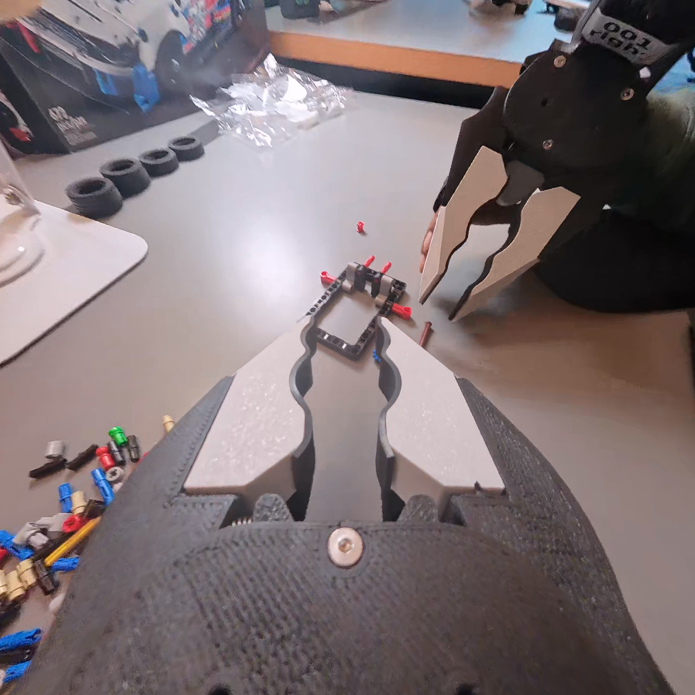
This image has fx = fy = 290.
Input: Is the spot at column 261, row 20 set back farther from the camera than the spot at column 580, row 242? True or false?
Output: True
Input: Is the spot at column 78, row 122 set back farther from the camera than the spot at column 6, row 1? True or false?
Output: True
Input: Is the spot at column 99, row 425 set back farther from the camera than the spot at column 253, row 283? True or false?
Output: False
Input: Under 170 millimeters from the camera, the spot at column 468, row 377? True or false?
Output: False
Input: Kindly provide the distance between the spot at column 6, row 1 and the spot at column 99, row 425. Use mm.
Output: 297 millimeters
